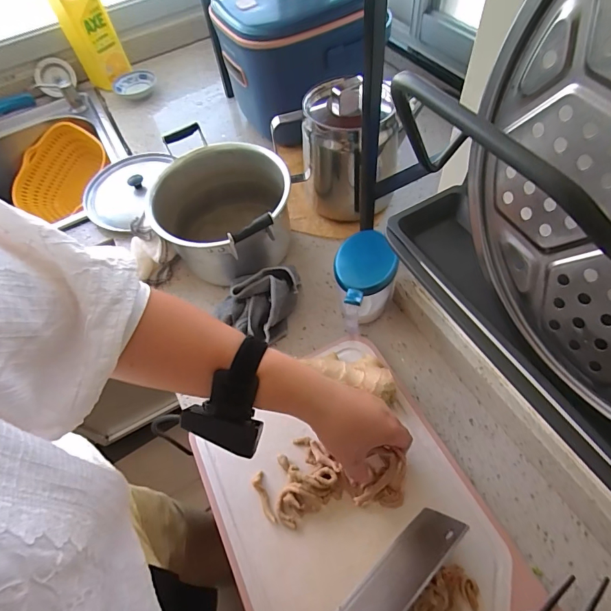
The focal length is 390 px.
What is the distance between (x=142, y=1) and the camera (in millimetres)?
966

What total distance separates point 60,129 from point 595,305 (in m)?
1.056

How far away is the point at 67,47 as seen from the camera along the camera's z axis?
0.860m

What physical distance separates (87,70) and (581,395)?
112.1cm

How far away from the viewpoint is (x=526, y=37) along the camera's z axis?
0.669ft

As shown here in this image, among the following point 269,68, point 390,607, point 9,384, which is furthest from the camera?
point 269,68

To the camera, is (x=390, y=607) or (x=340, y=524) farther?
(x=340, y=524)

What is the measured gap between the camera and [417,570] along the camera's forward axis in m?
0.319

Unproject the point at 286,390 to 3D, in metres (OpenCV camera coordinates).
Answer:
(-0.015, 0.070, 0.320)

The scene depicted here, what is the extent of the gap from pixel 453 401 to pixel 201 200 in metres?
0.465

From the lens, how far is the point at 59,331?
249 millimetres

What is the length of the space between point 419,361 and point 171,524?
1.234 ft

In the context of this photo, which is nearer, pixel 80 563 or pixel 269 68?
pixel 80 563

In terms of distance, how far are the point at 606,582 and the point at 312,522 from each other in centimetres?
26.6

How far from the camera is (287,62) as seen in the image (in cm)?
61.6

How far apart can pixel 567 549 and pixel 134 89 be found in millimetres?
1094

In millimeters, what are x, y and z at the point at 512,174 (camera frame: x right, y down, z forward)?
(124, -79, 234)

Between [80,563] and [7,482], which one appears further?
[80,563]

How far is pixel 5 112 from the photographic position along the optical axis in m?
0.883

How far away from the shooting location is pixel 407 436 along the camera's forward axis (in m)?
0.387

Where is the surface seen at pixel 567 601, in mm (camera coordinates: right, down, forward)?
(233, 263, 348)

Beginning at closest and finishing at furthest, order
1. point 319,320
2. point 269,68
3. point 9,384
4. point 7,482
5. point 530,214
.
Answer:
point 7,482 < point 9,384 < point 530,214 < point 319,320 < point 269,68

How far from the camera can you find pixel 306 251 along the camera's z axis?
611 millimetres
